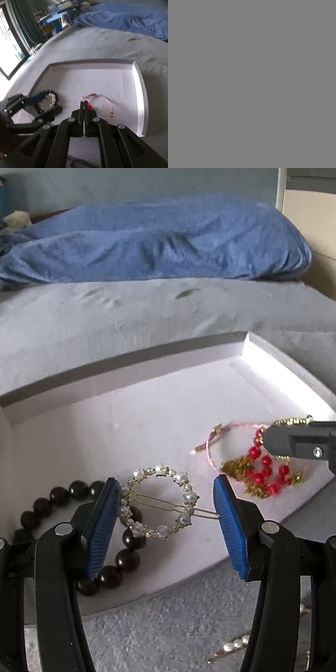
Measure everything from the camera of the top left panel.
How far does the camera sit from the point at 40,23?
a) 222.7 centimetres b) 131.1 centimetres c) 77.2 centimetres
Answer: b
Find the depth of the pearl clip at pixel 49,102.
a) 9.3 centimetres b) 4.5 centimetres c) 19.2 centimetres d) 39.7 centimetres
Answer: c
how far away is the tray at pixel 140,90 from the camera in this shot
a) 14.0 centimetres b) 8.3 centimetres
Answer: a
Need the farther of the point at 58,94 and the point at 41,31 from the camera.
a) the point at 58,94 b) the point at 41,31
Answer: b
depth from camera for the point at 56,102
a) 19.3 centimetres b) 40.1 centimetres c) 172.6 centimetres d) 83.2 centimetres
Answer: a
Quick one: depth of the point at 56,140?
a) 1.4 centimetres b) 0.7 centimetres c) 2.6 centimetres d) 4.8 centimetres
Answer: d
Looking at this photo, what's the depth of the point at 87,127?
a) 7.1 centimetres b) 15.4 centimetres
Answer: a
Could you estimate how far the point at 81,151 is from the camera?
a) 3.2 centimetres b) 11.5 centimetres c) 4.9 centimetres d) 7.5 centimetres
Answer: b
